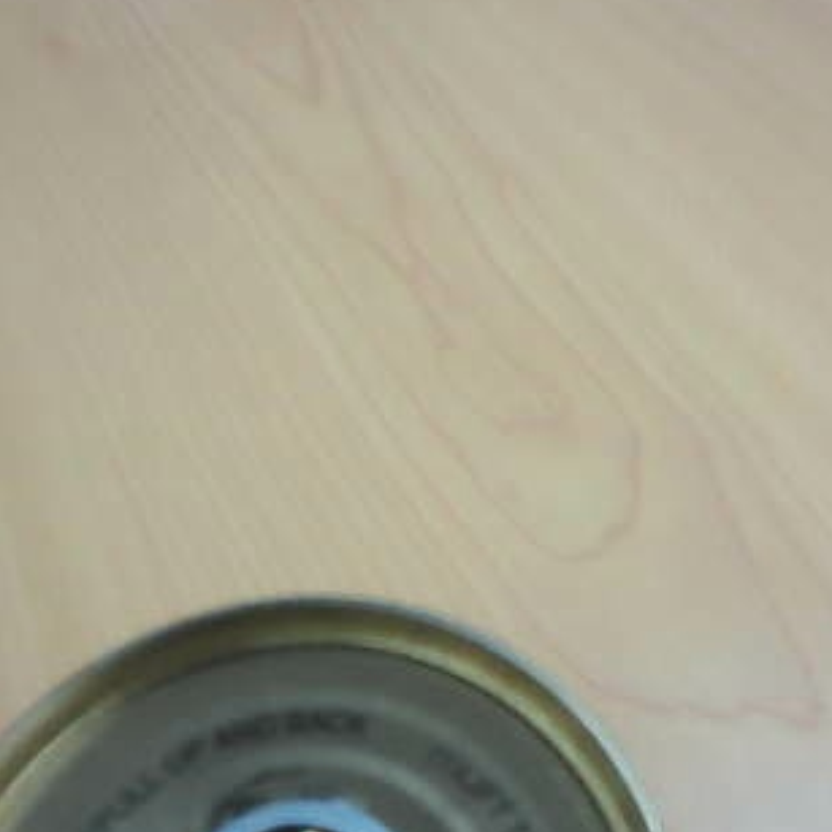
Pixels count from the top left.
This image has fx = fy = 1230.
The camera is twenty centimetres above the tabletop.
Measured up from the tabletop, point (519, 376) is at zero centimetres.
